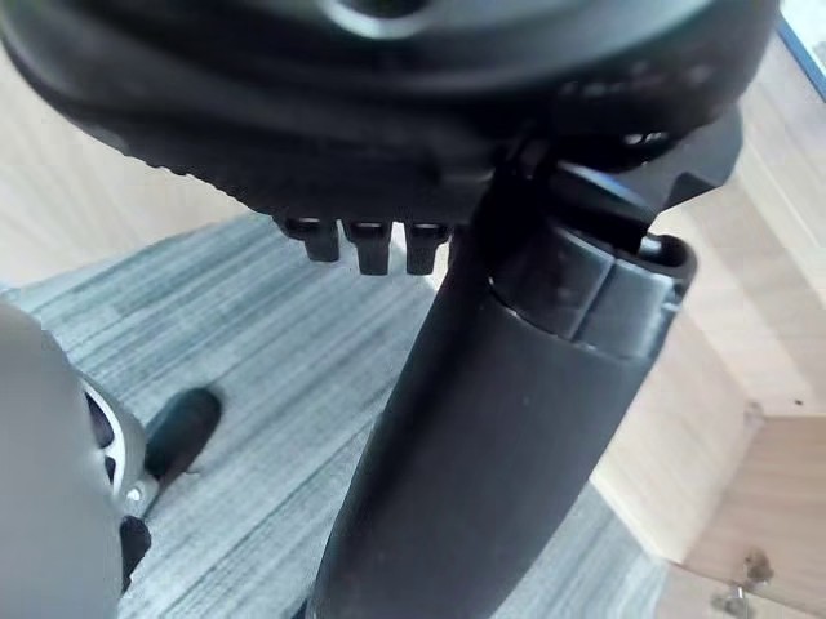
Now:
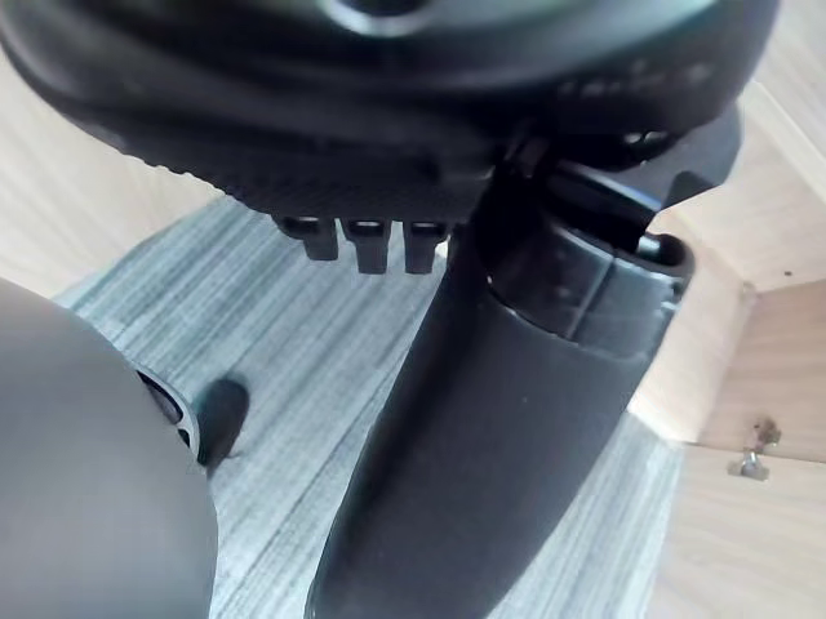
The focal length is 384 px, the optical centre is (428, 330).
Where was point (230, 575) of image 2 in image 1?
[150, 605]
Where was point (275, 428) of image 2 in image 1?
[241, 453]
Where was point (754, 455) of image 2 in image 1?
[741, 592]
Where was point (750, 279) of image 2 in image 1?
[758, 400]
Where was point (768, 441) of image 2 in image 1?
[759, 579]
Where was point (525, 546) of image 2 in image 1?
on the gripper
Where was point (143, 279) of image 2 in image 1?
[154, 275]
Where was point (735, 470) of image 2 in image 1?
[719, 603]
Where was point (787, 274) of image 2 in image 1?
[798, 403]
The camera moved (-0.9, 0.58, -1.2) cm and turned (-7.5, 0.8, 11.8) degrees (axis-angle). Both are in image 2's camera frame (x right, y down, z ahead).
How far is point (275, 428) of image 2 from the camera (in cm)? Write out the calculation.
Same point in image 1: (241, 453)
Lens distortion: small
With the camera's turn undone = (241, 453) rotated by (7.5, -0.8, -11.8) degrees = (265, 435)
Shift in x = 265 - 275 = -10 px
Pixels from centre = 265 - 428 = -163 px
Depth = (focal length × move right - pixels from centre × move ahead) / shift = (384 × (-0.9) - (-163) × (-1.2)) / (-10) = (-345.6 - 195.6) / (-10) = -541.2 / (-10) = 54.1 cm
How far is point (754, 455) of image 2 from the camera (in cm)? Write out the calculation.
Same point in image 1: (741, 592)
Lens distortion: small
With the camera's turn undone = (741, 592) rotated by (7.5, -0.8, -11.8) degrees = (751, 460)
Shift in y = 460 - 455 = 5 px, too small to triangulate
Depth by eye ≈ 58.8 cm
